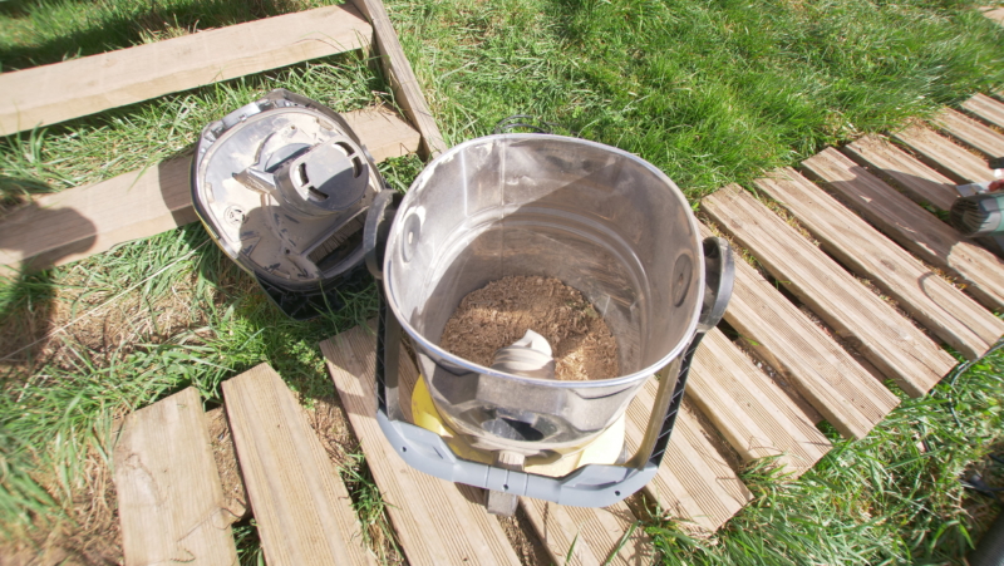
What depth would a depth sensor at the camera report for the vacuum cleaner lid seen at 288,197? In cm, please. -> Around 73.5 cm.
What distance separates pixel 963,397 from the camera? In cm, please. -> Depth: 88.7 cm.
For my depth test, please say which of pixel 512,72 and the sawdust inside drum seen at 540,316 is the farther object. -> Pixel 512,72, it's more distant.
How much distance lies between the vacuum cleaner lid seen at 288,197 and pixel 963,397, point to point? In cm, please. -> Close to 106.6 cm.
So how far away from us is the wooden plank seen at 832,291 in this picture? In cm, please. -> About 92.6 cm.
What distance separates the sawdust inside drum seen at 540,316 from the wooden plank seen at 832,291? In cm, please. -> Around 50.6 cm.
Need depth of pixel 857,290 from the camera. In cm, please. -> 93.1 cm.
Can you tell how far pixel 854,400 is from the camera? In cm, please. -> It's about 82.6 cm away.
